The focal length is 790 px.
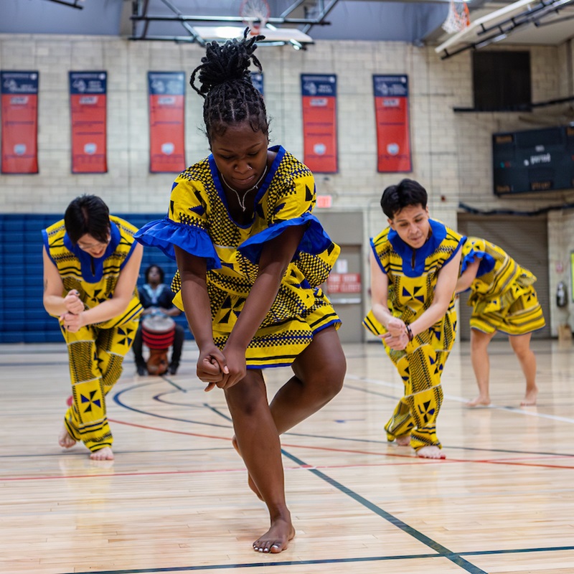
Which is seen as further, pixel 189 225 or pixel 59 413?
pixel 59 413

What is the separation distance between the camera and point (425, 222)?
3.92 m

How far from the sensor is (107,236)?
3.88m

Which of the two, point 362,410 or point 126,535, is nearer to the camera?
point 126,535

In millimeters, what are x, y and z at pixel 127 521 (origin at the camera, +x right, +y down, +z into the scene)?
(-555, 814, 2760)

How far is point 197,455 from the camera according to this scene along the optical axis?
413 cm

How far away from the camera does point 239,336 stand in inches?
85.4

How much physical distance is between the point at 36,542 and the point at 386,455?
6.70ft

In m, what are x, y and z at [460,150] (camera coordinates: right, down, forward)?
(3.66, -2.87, 16.70)

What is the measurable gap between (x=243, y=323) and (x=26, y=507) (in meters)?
1.39

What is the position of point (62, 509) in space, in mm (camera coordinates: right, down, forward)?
(-837, 829, 2967)

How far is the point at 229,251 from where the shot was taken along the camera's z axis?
245cm

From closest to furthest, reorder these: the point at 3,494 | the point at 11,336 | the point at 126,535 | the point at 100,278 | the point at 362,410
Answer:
the point at 126,535 → the point at 3,494 → the point at 100,278 → the point at 362,410 → the point at 11,336

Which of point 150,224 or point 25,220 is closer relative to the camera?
point 150,224

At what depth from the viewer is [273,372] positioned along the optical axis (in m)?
10.1

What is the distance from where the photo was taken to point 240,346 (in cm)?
216

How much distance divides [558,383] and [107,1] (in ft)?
38.9

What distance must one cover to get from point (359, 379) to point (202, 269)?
263 inches

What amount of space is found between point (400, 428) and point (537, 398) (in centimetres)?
266

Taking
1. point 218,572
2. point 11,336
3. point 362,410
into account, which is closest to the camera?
point 218,572

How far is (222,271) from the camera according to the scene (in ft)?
8.23

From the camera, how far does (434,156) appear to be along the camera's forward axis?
54.4 ft

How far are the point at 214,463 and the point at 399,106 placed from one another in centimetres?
1361
